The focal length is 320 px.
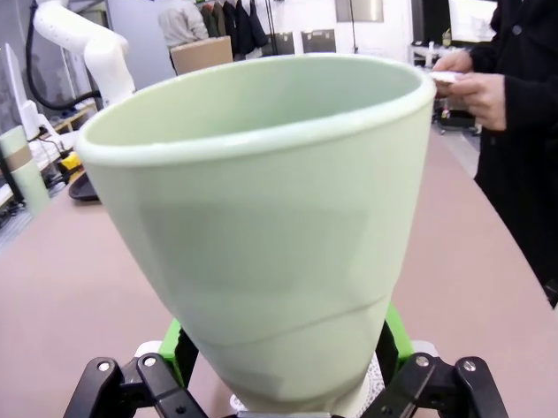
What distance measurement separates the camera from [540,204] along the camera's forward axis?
37.1 cm

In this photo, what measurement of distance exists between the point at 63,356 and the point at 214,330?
203mm

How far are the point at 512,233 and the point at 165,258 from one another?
0.556 m

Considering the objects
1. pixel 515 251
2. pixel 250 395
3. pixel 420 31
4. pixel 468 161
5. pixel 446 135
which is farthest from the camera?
pixel 420 31

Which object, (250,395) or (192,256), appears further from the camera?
(250,395)

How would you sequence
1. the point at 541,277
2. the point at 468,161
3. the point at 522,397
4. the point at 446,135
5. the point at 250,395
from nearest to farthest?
1. the point at 250,395
2. the point at 522,397
3. the point at 541,277
4. the point at 468,161
5. the point at 446,135

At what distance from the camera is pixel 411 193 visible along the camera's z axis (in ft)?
0.233

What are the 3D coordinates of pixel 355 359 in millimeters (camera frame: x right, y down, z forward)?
(24, 47, 91)

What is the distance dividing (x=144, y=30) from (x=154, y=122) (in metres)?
4.373

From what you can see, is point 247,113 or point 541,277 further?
point 541,277

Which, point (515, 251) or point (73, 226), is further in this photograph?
point (73, 226)

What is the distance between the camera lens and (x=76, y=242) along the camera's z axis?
314 mm

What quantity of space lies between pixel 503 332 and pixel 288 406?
0.156 metres

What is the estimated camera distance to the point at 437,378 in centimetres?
8.3

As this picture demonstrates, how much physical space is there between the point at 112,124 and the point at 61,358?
0.210 meters

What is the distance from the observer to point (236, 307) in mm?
70

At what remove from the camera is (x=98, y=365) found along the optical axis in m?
0.084

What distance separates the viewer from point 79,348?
19.4 cm

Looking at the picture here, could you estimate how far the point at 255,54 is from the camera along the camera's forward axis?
12.422 feet

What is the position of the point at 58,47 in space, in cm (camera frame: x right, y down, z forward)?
(-246.3, -184.3, 265.9)

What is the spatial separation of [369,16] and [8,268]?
425.1 centimetres

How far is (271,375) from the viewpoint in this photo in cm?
8.6

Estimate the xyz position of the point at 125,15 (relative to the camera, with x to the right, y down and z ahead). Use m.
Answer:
(-1.994, -2.540, 3.299)
